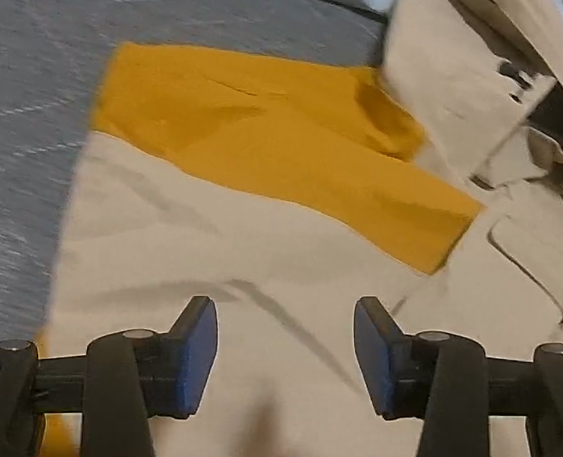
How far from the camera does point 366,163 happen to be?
32.3 cm

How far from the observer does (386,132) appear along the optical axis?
362mm

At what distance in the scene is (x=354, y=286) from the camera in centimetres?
29.8

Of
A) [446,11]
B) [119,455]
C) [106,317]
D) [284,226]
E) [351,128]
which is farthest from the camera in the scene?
[446,11]

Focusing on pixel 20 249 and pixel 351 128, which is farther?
pixel 351 128

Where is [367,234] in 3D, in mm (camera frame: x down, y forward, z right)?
(4, 307, 47)

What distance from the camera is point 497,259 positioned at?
0.325 m

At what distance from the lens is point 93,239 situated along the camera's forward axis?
0.851 feet

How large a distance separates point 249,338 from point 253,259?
0.040 metres

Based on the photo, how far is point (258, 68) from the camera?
365mm

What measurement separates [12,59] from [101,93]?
7.8cm

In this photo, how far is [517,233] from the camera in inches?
13.31

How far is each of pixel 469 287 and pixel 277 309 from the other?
0.115m

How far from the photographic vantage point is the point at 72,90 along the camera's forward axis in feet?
1.064

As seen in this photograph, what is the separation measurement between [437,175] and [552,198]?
0.395 ft

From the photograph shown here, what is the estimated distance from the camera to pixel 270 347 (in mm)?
262

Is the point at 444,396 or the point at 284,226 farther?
the point at 284,226

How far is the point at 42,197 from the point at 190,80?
4.18 inches

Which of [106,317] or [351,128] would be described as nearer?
[106,317]

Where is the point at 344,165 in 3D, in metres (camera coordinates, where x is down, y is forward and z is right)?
(-0.036, 0.317, 0.036)

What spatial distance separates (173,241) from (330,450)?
4.86 inches

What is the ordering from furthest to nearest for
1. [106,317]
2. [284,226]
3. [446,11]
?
[446,11] > [284,226] > [106,317]

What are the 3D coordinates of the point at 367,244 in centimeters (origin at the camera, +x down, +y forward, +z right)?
(0.9, 30.8, 4.7)
